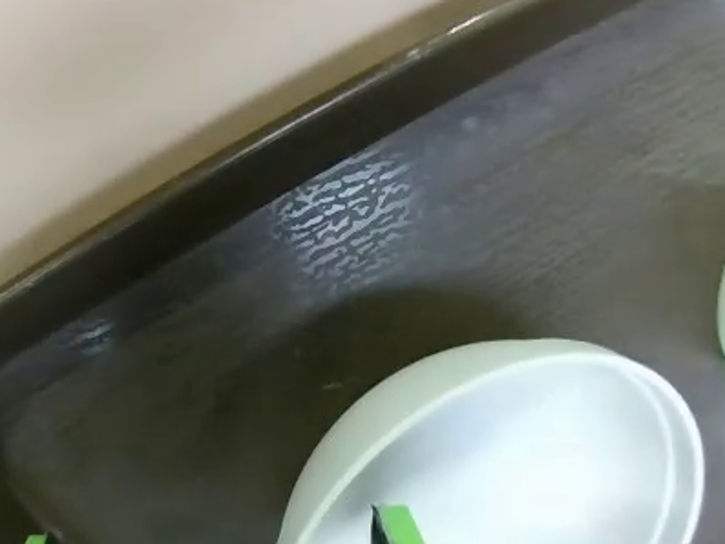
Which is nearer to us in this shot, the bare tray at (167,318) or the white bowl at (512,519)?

The bare tray is closer to the camera.

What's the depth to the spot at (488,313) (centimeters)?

18.1 centimeters from the camera.

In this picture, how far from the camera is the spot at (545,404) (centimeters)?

It's 17.8 centimeters away.

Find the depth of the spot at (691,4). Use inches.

Maybe 7.2 inches.

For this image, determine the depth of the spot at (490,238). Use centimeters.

Roughly 17.7 centimeters.

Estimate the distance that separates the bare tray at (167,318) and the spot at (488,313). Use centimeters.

My estimate is 8.6 centimeters.

